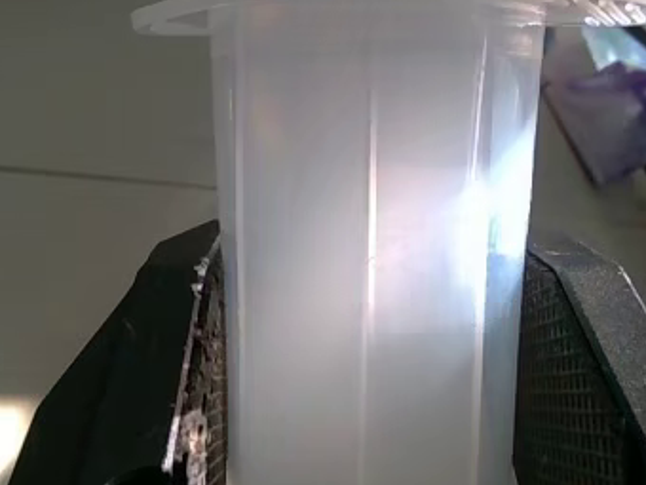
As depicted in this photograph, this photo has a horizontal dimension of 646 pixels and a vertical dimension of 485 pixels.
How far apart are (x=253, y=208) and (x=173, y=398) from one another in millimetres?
25

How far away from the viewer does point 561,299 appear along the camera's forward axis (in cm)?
7.8

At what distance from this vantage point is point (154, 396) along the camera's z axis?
6.5cm

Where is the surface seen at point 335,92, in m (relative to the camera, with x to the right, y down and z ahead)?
(0.001, -0.015, 0.076)

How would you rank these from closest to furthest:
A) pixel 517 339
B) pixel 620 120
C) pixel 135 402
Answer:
pixel 135 402 → pixel 517 339 → pixel 620 120

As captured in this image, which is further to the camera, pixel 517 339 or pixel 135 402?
pixel 517 339

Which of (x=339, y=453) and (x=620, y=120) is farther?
(x=620, y=120)

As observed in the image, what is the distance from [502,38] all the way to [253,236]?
0.111ft

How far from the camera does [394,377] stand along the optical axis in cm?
8.0

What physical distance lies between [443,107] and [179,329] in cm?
3.5

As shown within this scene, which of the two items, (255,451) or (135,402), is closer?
(135,402)

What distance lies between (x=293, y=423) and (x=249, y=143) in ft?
0.101

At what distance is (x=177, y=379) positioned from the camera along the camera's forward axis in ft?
0.219

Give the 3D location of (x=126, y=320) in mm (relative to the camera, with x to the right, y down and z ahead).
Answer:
(-20, 8, 75)

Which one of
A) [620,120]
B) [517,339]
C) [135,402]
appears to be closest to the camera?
[135,402]

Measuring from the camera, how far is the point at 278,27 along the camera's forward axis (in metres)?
0.077

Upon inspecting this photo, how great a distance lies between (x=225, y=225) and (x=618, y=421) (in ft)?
0.150

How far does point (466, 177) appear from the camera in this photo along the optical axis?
7.9 cm

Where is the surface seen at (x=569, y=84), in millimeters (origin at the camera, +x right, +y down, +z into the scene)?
(203, -131, 623)

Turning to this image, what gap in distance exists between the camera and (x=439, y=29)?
7.5 cm

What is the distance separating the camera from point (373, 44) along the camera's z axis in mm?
75

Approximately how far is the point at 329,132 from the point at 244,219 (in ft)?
0.047

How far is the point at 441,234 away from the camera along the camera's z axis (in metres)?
0.079
